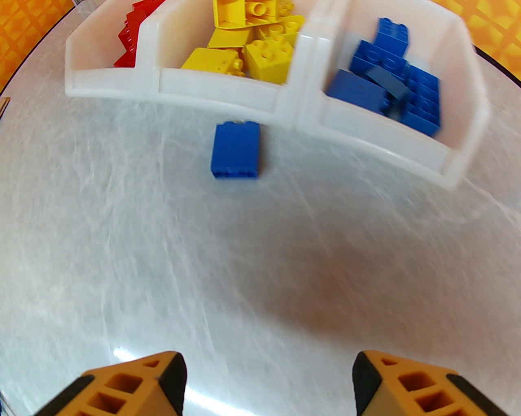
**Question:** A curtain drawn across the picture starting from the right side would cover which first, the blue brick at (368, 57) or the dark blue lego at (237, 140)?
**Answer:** the blue brick

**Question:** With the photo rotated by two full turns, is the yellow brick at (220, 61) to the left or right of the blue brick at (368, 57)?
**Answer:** left

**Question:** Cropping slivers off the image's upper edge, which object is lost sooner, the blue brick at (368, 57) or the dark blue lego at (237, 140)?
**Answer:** the blue brick

